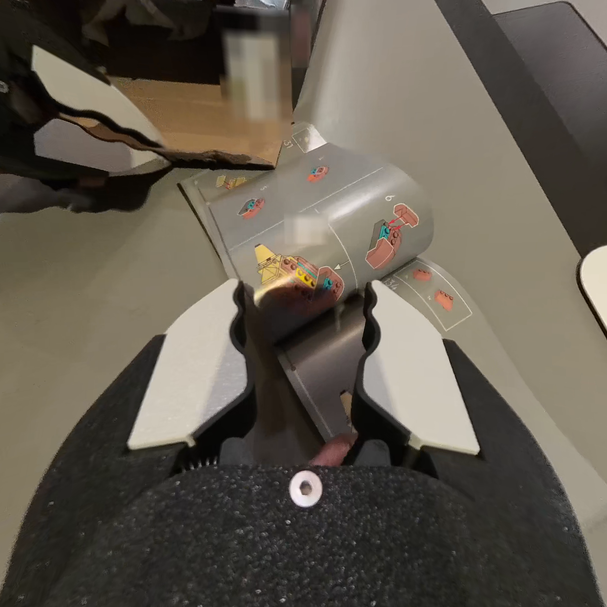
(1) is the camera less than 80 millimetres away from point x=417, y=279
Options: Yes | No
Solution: No
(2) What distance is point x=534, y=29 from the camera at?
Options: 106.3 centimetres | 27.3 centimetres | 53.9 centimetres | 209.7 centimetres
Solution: 27.3 centimetres
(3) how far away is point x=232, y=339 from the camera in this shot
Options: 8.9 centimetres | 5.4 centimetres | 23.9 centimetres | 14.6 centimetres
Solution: 8.9 centimetres
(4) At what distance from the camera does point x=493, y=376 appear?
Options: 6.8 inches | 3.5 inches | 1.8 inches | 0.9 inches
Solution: 6.8 inches
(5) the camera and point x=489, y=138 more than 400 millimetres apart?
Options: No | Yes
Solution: No
